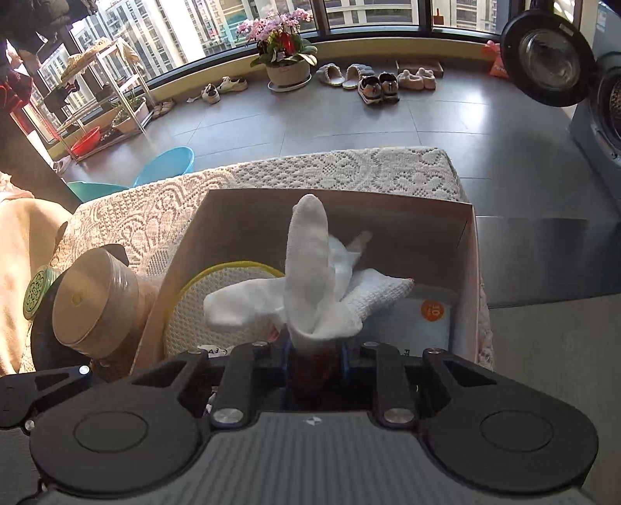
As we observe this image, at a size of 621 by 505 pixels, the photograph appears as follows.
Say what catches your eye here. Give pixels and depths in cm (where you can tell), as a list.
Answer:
- tiled floor (349,121): 126.4 cm
- cardboard box (338,206): 19.4 cm
- lace-covered desk (318,171)
- white gloves (311,288): 11.3 cm

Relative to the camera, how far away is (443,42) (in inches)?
52.15

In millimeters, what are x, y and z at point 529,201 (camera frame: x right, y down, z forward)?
(814, -230, 853)

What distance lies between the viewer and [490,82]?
1295 mm

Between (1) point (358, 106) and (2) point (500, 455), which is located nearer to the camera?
(2) point (500, 455)

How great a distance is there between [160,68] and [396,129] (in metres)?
1.976

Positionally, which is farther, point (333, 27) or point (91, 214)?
point (333, 27)

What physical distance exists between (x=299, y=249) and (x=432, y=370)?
0.068 m

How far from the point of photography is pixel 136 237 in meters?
0.316

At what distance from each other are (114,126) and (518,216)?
8.565 ft

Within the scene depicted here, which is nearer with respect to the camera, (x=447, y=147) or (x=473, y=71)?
(x=447, y=147)

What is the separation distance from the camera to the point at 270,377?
0.282 ft

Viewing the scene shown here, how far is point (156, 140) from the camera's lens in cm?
162.0

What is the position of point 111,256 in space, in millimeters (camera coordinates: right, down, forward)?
(-136, -4, 159)

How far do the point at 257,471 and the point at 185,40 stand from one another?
2.495 metres

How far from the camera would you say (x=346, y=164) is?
0.978 ft

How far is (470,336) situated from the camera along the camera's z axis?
13.5 centimetres

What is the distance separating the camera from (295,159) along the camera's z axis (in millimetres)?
318
